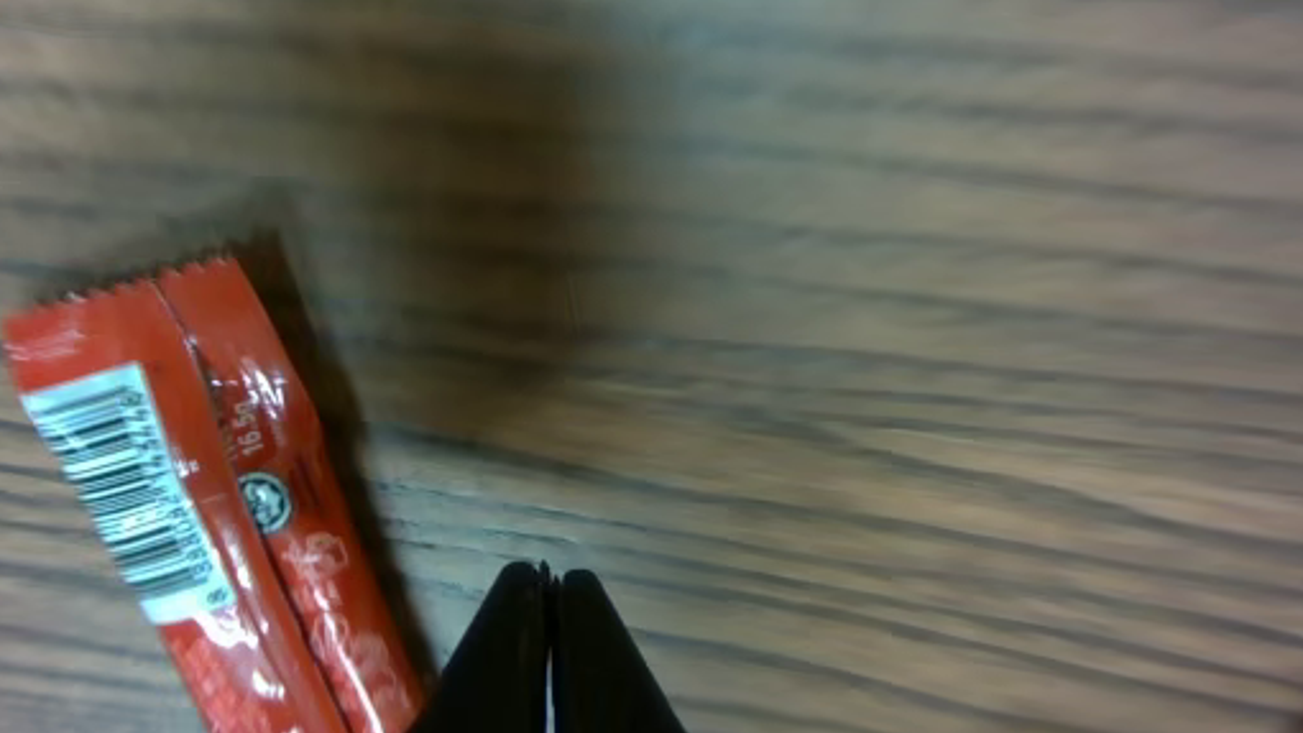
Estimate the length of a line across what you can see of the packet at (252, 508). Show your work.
Actual size ≈ 2.7 cm
Opposite edges: (123, 576), (329, 468)
Size in pixels = sqrt((329 - 123)^2 + (576 - 468)^2) = 233 px
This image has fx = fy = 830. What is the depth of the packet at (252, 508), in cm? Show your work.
Depth = focal length * actual size / size in pixels = 830 * 2.7 / 233 = 9.6 cm
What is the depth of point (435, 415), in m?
0.11
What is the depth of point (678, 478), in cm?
11.3
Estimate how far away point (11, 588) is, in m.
0.11
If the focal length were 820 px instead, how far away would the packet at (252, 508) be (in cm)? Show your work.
Depth = focal length * actual size / size in pixels = 820 * 2.7 / 233 = 9.5 cm
